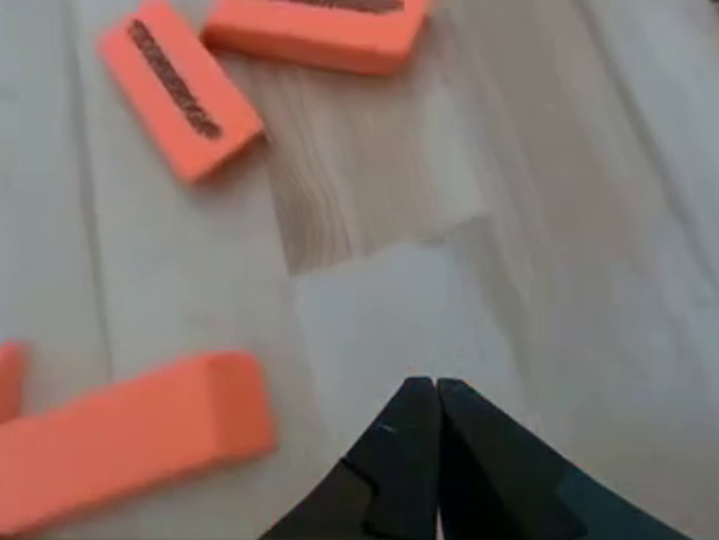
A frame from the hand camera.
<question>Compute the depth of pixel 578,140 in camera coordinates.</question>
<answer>Approx. 139 mm</answer>
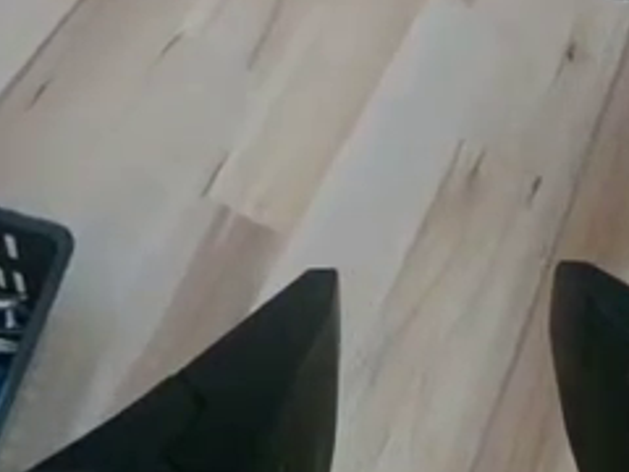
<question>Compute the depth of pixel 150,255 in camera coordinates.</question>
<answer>Approx. 333 mm</answer>
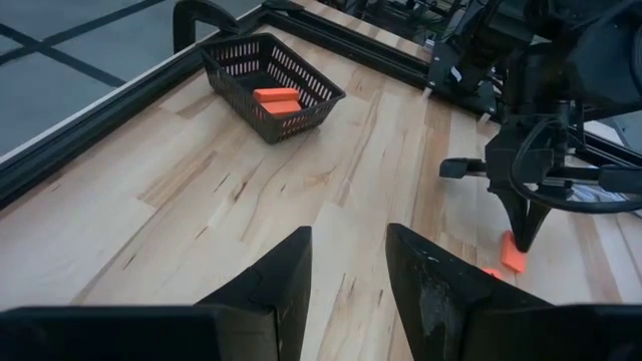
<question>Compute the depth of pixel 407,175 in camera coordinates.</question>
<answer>Approx. 408 mm</answer>
